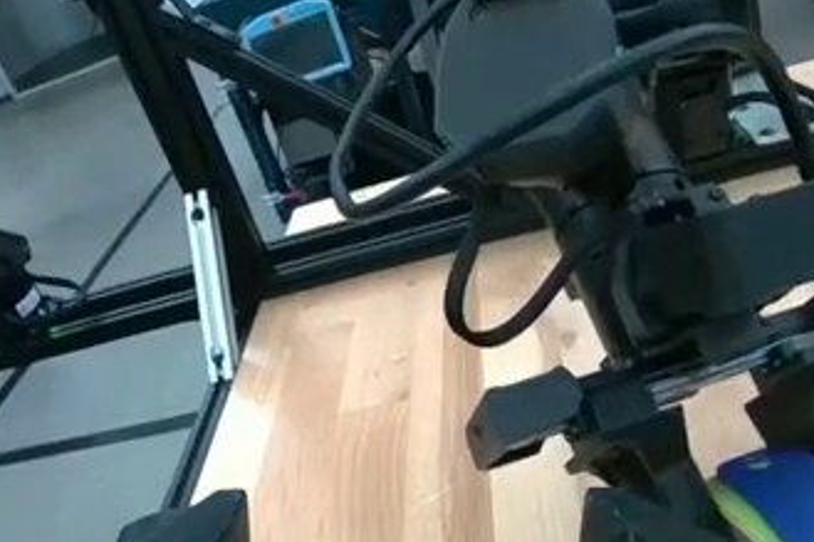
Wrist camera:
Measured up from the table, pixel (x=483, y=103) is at 19.8 cm.
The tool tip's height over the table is 20.9 cm.
